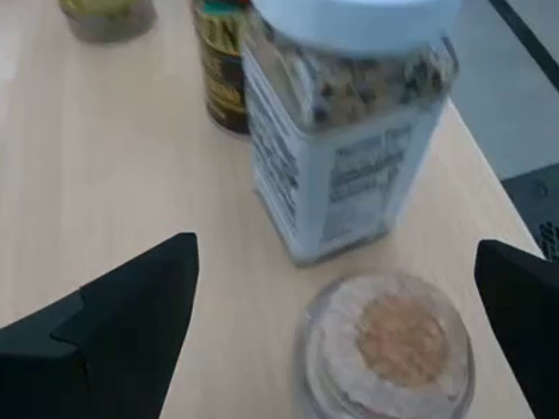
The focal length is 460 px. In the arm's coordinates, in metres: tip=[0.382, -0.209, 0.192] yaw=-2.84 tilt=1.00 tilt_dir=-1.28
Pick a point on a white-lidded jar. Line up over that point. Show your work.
White-lidded jar: at (352, 91)
Spot straight below the gripper: (326, 328)
Gap right in the picture ~ 0.000 m
Gap up in the picture ~ 0.021 m
Picture right, in the arm's axes = (cos(yaw), sin(yaw)) = (cos(-2.84), sin(-2.84)) = (-0.955, -0.297)
Picture up, in the arm's axes = (-sin(yaw), cos(yaw)) = (0.297, -0.955)
Move = gap right * picture right + gap up * picture up = 0.000 * (-0.955, -0.297) + 0.021 * (0.297, -0.955) = (0.006, -0.020) m
Target = tip + move = (0.382, -0.209) + (0.006, -0.020) = (0.388, -0.229) m
Distance to move = sqrt(0.006**2 + (-0.020)**2) = 0.021 m
Lined up to begin with (within 0.02 m)? 0.021 >= 0.02, so no
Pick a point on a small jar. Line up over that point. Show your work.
Small jar: at (386, 341)
Spot straight below the gripper: (326, 328)
Gap right in the picture ~ 0.007 m
Gap up in the picture ~ -0.023 m
Picture right, in the arm's axes = (cos(yaw), sin(yaw)) = (cos(-2.84), sin(-2.84)) = (-0.955, -0.297)
Picture up, in the arm's axes = (-sin(yaw), cos(yaw)) = (0.297, -0.955)
Move = gap right * picture right + gap up * picture up = 0.007 * (-0.955, -0.297) + (-0.023) * (0.297, -0.955) = (-0.014, 0.020) m
Target = tip + move = (0.382, -0.209) + (-0.014, 0.020) = (0.368, -0.189) m
Distance to move = sqrt((-0.014)**2 + 0.020**2) = 0.024 m
Lined up to begin with (within 0.02 m)? 0.024 >= 0.02, so no
